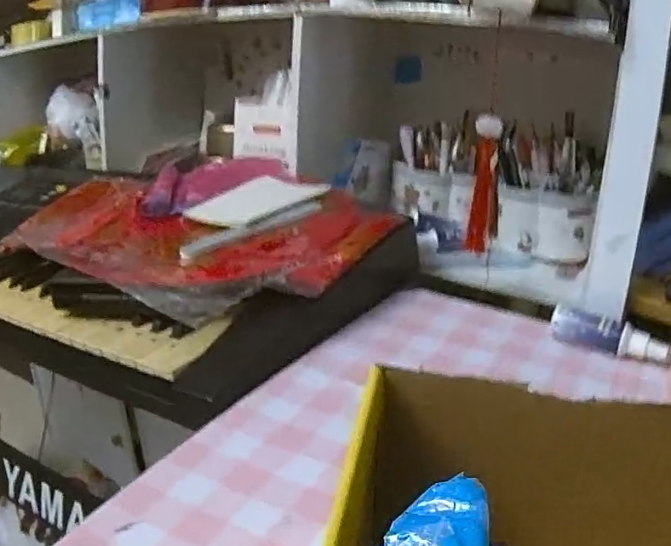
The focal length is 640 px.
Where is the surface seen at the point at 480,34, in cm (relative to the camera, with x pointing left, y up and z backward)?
(-19.7, 35.9, -87.8)

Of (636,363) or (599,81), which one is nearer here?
(636,363)

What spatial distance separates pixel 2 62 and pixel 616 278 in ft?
3.96

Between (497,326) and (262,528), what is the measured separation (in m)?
0.34

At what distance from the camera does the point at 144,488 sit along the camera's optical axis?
386 millimetres

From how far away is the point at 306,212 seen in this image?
0.69 m

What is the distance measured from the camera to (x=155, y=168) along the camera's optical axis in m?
1.02

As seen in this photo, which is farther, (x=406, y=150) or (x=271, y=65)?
(x=271, y=65)

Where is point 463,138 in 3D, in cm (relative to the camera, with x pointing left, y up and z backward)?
(-17.7, 19.7, -89.2)

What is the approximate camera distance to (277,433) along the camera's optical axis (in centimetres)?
44.3

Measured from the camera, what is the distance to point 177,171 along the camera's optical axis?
2.686 feet

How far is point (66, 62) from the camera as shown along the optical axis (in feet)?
4.00

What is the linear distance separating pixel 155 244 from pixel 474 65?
535mm

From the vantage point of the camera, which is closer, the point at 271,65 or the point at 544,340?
the point at 544,340

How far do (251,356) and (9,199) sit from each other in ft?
2.11

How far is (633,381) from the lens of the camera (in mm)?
510

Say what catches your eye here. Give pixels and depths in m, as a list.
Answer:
- pink checked tablecloth (243, 475): 0.397 m
- open yellow cardboard box (576, 450): 0.288 m
- keyboard (99, 296): 0.579 m

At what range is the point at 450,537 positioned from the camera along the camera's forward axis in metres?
0.12
